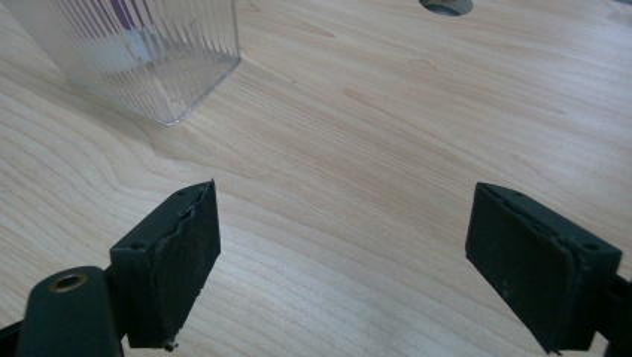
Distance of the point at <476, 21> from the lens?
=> It's about 27.8 centimeters away.
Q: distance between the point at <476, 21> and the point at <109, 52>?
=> They're about 27.8 centimeters apart.
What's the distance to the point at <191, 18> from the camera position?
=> The camera is 17.7 centimeters from the point at <191, 18>.
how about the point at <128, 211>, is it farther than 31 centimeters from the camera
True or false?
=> False
